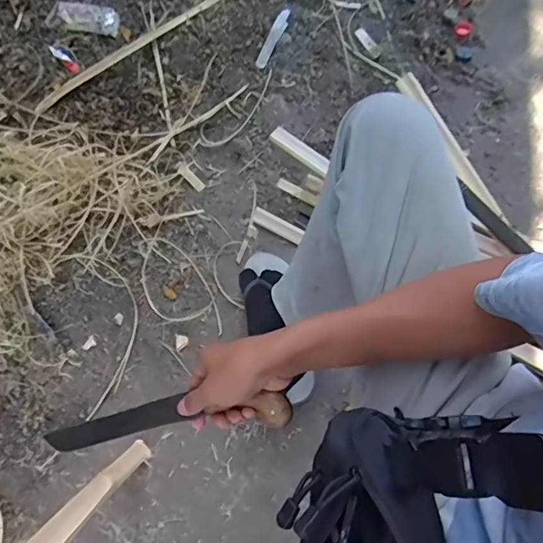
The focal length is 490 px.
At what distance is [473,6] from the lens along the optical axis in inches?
40.67

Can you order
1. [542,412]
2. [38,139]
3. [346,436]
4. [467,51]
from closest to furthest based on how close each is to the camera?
[346,436], [542,412], [38,139], [467,51]

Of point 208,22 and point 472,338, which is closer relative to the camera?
point 472,338

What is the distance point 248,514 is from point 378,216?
20.08 inches

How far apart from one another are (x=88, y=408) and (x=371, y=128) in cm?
63.5

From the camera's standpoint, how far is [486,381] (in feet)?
1.630

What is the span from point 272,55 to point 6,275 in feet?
2.161

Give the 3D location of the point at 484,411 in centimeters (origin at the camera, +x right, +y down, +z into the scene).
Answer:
(19.6, 12.9, 45.4)

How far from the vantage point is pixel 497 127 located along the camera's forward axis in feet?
3.065

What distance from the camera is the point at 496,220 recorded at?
0.787 metres

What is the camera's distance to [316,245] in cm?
61.5

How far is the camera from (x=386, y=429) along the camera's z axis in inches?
13.92

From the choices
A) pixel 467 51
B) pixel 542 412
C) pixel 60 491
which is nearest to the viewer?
pixel 542 412

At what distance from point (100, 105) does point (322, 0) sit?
1.709 ft

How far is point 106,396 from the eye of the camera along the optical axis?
2.701 feet

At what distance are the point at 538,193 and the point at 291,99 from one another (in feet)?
1.630

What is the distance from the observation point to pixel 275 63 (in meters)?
1.002

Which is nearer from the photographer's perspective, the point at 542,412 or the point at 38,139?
the point at 542,412

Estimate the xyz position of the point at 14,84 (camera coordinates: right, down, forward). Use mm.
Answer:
(-476, -347, 922)

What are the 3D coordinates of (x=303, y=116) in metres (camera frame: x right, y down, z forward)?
(0.062, -0.305, 0.971)

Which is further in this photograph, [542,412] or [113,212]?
[113,212]

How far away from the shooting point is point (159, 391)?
0.826 meters

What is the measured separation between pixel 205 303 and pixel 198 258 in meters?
0.082
